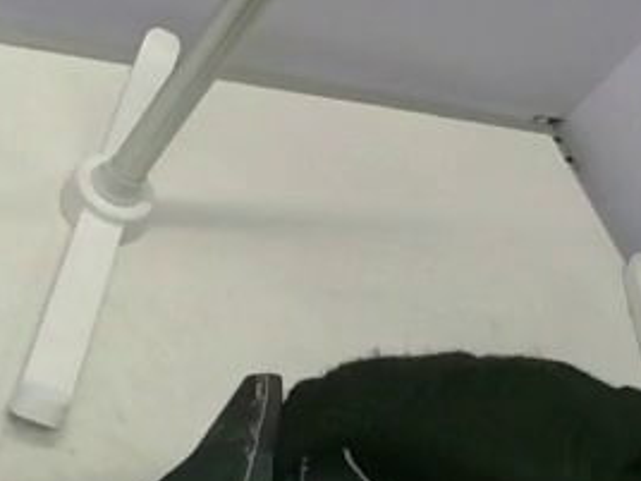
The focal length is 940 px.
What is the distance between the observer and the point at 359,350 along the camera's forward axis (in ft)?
2.259

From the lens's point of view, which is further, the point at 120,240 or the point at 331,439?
the point at 120,240

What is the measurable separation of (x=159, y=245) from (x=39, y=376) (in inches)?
6.26

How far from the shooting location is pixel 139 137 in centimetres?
59.1

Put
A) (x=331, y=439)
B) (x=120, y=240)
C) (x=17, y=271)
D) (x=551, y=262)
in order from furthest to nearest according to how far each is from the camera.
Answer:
(x=551, y=262) > (x=120, y=240) > (x=17, y=271) > (x=331, y=439)

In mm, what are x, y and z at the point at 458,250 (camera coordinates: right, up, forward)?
(120, -9, 827)

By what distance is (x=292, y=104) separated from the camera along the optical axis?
832 mm

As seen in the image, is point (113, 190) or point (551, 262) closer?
point (113, 190)

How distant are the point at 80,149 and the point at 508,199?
17.10 inches

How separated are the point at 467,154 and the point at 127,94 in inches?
14.43

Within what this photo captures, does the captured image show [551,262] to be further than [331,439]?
Yes

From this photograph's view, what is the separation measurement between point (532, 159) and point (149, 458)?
595 millimetres

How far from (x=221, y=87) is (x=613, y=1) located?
0.426 meters

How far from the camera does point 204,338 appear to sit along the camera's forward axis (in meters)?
0.620

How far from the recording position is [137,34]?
785 millimetres

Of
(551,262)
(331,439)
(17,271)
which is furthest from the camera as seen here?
(551,262)

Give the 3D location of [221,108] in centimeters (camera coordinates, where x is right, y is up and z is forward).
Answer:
(-8.1, 10.7, 77.7)

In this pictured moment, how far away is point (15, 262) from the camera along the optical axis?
22.89 inches

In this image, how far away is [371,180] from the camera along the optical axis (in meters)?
0.824

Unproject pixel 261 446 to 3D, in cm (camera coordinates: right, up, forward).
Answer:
(-0.7, -2.4, 11.0)

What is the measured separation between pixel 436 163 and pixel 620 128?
0.897 feet

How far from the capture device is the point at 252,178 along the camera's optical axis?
74.4 centimetres

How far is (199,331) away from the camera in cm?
62.2
